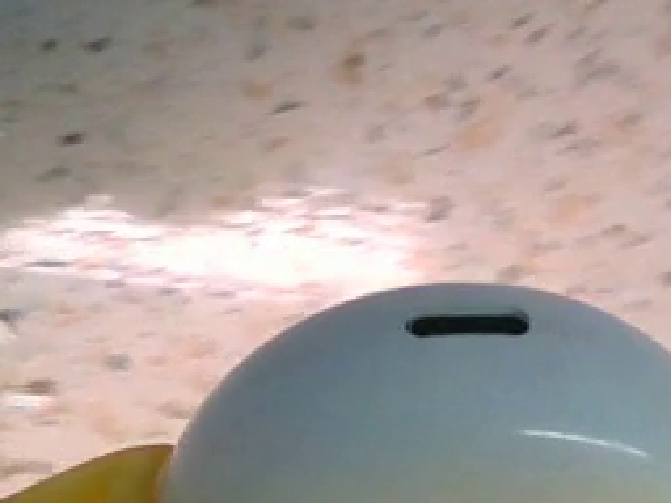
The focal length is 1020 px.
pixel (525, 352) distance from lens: 8 centimeters.
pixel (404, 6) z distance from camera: 12 centimeters.
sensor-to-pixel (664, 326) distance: 16 centimeters.
